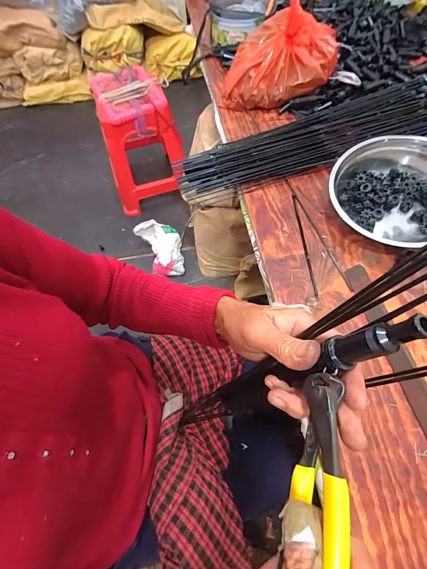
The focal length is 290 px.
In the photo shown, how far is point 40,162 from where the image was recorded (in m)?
1.803

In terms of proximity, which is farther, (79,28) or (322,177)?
(79,28)

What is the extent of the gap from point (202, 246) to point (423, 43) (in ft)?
2.964

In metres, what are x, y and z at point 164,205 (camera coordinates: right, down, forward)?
(-0.267, -0.436, 1.579)

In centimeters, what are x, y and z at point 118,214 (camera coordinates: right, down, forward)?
(-53.1, -38.9, 159.5)

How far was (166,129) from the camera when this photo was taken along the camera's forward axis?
4.162 ft

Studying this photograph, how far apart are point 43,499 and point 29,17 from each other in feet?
8.210

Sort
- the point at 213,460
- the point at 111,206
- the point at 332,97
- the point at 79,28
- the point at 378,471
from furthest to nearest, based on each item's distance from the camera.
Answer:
the point at 79,28 → the point at 111,206 → the point at 332,97 → the point at 213,460 → the point at 378,471

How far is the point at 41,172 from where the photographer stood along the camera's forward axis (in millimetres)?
1739

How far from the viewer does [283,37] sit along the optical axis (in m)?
0.651

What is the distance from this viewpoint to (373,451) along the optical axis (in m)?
0.359

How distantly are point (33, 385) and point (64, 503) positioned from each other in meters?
0.100

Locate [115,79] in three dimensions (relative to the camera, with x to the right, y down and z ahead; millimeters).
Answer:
(-440, -918, 1290)

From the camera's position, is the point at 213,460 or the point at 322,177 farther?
the point at 322,177

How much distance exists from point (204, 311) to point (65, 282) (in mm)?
166

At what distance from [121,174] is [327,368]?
1.433 metres

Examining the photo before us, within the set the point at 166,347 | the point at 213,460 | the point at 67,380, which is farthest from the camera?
the point at 166,347

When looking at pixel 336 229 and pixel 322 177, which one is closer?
pixel 336 229

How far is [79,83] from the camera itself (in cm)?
199.3

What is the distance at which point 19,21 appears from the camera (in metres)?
1.724

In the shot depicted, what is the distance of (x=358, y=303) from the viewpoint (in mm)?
190

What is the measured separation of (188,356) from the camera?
1.880 ft

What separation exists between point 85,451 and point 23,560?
0.087m
